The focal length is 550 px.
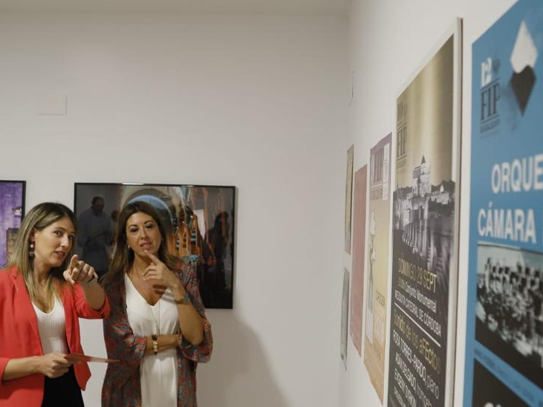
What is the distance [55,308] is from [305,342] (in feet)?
5.17

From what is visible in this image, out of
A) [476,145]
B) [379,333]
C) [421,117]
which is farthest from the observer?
[379,333]

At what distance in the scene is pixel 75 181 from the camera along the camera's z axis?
138 inches

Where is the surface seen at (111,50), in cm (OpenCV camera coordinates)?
(-101, -97, 350)

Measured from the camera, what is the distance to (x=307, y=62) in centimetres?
342

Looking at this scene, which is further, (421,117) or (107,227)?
(107,227)

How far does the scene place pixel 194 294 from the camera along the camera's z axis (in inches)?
116

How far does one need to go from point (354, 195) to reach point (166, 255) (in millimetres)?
1091

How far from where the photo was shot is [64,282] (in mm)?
2535

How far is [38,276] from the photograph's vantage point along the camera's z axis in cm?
248

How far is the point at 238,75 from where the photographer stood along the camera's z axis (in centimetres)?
346

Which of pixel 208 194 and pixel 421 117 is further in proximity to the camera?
pixel 208 194

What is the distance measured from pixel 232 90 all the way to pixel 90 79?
91 cm

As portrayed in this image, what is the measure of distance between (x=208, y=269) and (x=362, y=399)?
1.65 metres

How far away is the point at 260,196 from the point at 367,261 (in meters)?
1.64

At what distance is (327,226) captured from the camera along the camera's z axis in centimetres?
341

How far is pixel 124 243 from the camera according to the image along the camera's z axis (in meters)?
2.92

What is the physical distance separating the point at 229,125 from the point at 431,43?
2.54m

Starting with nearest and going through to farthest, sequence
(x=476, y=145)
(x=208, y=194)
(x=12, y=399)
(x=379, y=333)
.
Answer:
(x=476, y=145)
(x=379, y=333)
(x=12, y=399)
(x=208, y=194)

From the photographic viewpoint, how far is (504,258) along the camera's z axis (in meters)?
0.57

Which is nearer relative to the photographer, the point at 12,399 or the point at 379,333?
the point at 379,333

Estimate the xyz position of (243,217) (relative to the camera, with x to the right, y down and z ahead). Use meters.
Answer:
(-0.17, 0.09, 3.44)

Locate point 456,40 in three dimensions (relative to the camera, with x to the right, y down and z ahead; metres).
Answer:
(0.26, -0.23, 0.78)
